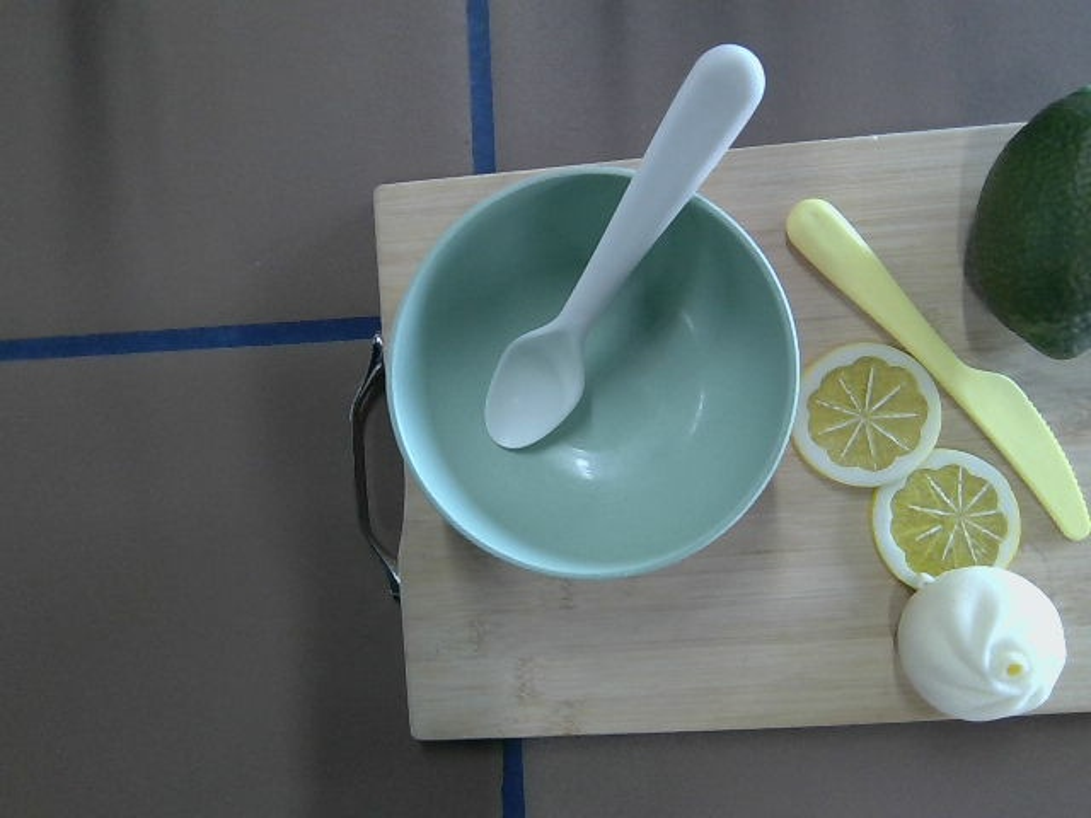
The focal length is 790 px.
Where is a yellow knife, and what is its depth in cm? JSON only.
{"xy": [940, 358], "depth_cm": 32.0}
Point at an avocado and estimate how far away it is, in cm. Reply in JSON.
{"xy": [1037, 222], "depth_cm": 27.6}
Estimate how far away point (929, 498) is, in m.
0.320
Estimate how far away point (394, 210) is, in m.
0.339
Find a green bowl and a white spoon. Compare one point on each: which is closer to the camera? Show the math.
Green bowl: at (594, 365), depth: about 31.3 cm
White spoon: at (616, 258), depth: about 26.4 cm
Depths: 26.4 < 31.3
Closer to the camera: white spoon
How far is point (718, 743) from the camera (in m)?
0.342
